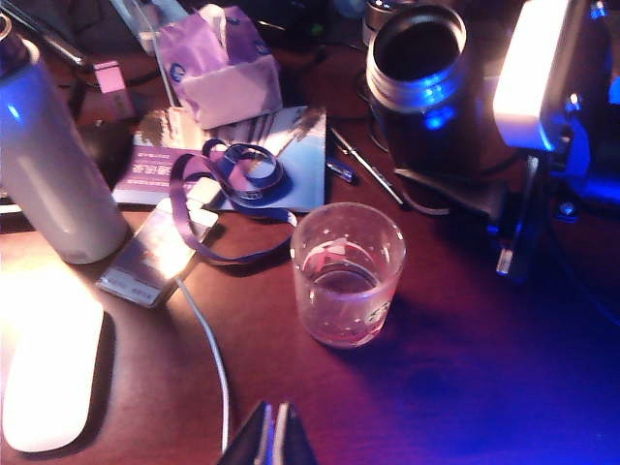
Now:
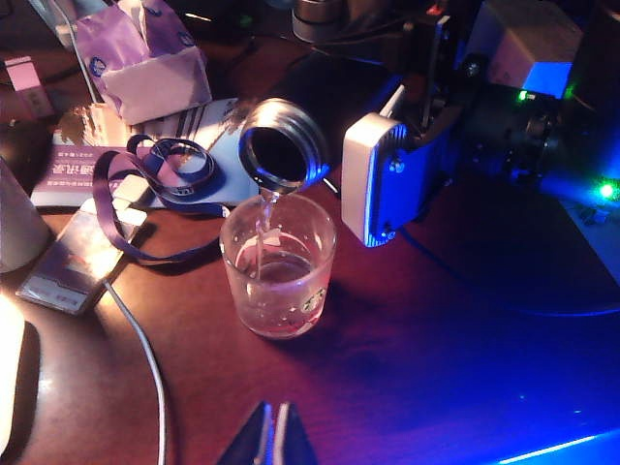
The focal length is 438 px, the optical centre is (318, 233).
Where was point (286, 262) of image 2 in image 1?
[349, 271]
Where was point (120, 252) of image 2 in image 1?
[192, 251]
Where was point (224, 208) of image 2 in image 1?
[290, 214]
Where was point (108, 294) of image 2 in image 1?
[180, 290]
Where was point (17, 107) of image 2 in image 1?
[103, 108]
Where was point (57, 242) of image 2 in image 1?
[134, 238]
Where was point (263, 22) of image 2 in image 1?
[333, 31]
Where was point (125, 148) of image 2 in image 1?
[200, 151]
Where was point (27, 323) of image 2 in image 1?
[105, 313]
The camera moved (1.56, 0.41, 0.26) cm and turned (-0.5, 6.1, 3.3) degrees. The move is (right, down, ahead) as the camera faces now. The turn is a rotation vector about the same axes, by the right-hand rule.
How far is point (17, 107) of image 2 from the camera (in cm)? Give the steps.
Same point in image 1: (103, 108)
Lens distortion: small
Corrected for the turn = (103, 108) rotated by (0.5, -6.1, -3.3) degrees = (33, 111)
Parallax in x = 33 - 17 = 16 px
Pixels from centre = 33 - 318 = -285 px
Depth = (focal length * move right - pixels from centre * move ahead) / parallax = (438 * 1.56 - (-285) * 0.26) / 16 = (683.28 - (-74.1)) / 16 = 757.38 / 16 = 47.3 cm
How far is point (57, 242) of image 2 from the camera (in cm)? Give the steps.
Same point in image 1: (134, 238)
Lens distortion: small
Corrected for the turn = (134, 238) rotated by (0.5, -6.1, -3.3) degrees = (77, 247)
Parallax in x = 77 - 57 = 20 px
Pixels from centre = 77 - 318 = -241 px
Depth = (focal length * move right - pixels from centre * move ahead) / parallax = (438 * 1.56 - (-241) * 0.26) / 20 = (683.28 - (-62.66)) / 20 = 745.94 / 20 = 37.3 cm
